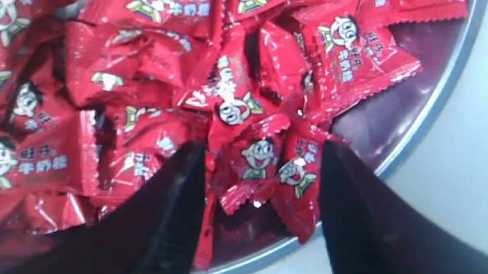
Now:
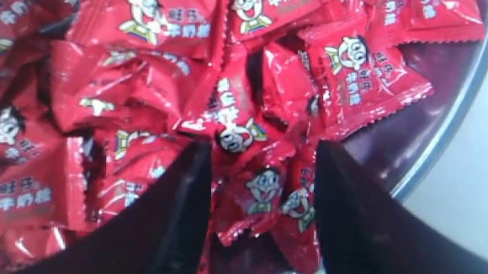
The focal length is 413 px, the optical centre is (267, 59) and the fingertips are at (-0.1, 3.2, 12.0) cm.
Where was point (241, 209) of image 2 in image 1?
[237, 175]
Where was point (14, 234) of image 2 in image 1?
[34, 198]
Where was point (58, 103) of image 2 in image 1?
[72, 80]
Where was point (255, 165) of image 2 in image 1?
[252, 136]
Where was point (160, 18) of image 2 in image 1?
out of view
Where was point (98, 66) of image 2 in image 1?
[107, 43]
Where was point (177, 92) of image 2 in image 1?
[180, 66]
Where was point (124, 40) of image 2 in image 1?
[131, 18]
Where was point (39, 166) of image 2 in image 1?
[55, 136]
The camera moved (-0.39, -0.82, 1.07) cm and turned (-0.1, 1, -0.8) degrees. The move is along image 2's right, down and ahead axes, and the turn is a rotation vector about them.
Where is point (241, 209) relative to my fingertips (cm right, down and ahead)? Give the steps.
Match in image 1: (237, 175)
Lens distortion: small
With the camera's turn undone = (237, 175) rotated by (0.1, -1, 0.8) degrees = (228, 174)
Shift in y = 174 - 209 = -35 px
Pixels from centre = 174 - 59 = 115 px
Depth = (focal length × move down - pixels from centre × move ahead) / shift = (413 × (-0.82) - 115 × 1.07) / (-35) = (-338.66 - 123.05) / (-35) = -461.71 / (-35) = 13.2 cm
Right of the camera = (x - centre x) × depth / focal length = (241 - 267) × 13.2 / 413 = -0.8 cm
Down from the camera = (y - centre y) × depth / focal length = (209 - 59) × 13.2 / 413 = 4.8 cm
From the fingertips = (right, down, depth) - fingertips = (-0.8, 4.8, 13.2) - (-0.1, 3.2, 12.0) = (-0.7, 1.6, 1.2) cm
Would the fingertips close on that exact spot? no
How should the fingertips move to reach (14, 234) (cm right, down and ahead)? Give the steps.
Match in image 1: (34, 198)
Lens distortion: small
With the camera's turn undone = (34, 198) rotated by (0.1, -1, 0.8) degrees = (23, 195)
Shift in y = 195 - 234 = -39 px
Pixels from centre = 195 - 59 = 136 px
Depth = (focal length × move down - pixels from centre × move ahead) / shift = (413 × (-0.82) - 136 × 1.07) / (-39) = (-338.66 - 145.52) / (-39) = -484.18 / (-39) = 12.4 cm
Right of the camera = (x - centre x) × depth / focal length = (14 - 267) × 12.4 / 413 = -7.6 cm
Down from the camera = (y - centre y) × depth / focal length = (234 - 59) × 12.4 / 413 = 5.3 cm
From the fingertips = (right, down, depth) - fingertips = (-7.6, 5.3, 12.4) - (-0.1, 3.2, 12.0) = (-7.5, 2.1, 0.4) cm
Would the fingertips close on that exact spot? no
